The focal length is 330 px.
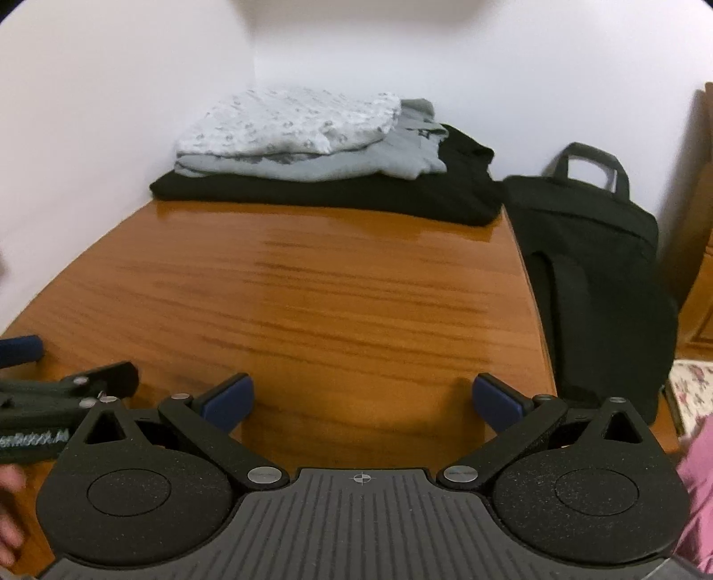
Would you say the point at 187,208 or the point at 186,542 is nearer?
the point at 186,542

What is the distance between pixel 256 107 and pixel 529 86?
44.5cm

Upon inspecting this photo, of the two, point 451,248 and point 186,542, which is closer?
point 186,542

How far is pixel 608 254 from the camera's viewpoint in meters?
0.435

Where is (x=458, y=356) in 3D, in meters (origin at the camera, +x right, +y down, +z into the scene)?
(0.046, 0.025, 0.155)

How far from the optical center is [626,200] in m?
0.430

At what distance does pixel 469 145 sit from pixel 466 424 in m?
0.448

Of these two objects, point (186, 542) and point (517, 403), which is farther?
point (517, 403)

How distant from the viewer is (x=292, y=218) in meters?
0.278

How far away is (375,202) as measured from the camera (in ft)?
0.943

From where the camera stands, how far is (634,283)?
368 mm

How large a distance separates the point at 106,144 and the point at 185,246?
0.638ft

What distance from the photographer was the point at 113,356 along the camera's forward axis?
0.155 metres

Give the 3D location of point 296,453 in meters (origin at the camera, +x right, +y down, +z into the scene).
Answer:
(-0.026, 0.058, 0.119)

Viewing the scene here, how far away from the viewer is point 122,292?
0.202 m

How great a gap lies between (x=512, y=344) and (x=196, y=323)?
0.571 feet

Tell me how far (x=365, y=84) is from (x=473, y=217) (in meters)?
0.416

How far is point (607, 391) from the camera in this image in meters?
0.273

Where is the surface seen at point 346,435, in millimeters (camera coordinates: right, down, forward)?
(-7, 52, 126)

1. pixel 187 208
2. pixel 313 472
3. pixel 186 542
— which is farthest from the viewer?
pixel 187 208

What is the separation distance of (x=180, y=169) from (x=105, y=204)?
0.112 meters

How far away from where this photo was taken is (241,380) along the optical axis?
11.3 centimetres

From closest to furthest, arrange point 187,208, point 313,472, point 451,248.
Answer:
point 313,472 < point 451,248 < point 187,208
